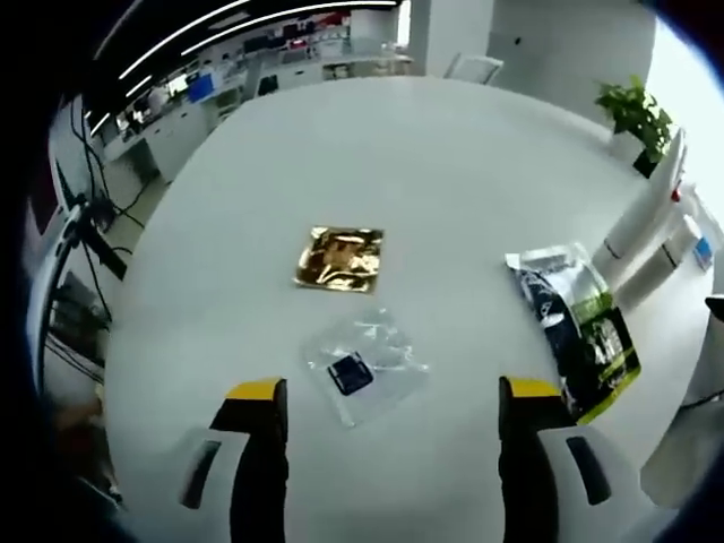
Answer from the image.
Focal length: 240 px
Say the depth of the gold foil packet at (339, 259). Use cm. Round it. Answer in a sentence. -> The camera sees the gold foil packet at (339, 259) at a depth of 19 centimeters.
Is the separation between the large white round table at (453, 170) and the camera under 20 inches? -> yes
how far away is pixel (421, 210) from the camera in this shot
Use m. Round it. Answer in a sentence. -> From the viewpoint of this photo, pixel (421, 210) is 0.22 meters away.
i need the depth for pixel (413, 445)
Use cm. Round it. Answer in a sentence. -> The range from the camera to pixel (413, 445) is 12 centimeters.
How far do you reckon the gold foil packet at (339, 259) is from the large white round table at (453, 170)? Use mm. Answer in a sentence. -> The real-world distance between the gold foil packet at (339, 259) and the large white round table at (453, 170) is approximately 188 millimeters.
